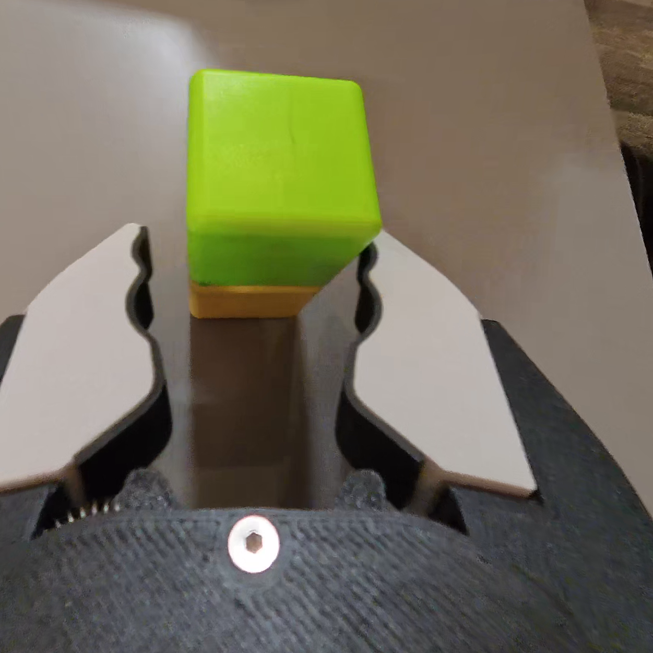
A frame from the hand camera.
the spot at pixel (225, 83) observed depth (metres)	0.08
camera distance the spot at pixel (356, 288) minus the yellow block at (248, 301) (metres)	0.05
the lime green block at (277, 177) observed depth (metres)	0.08
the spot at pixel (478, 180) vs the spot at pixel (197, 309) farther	spot at pixel (478, 180)
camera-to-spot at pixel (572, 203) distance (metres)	0.22
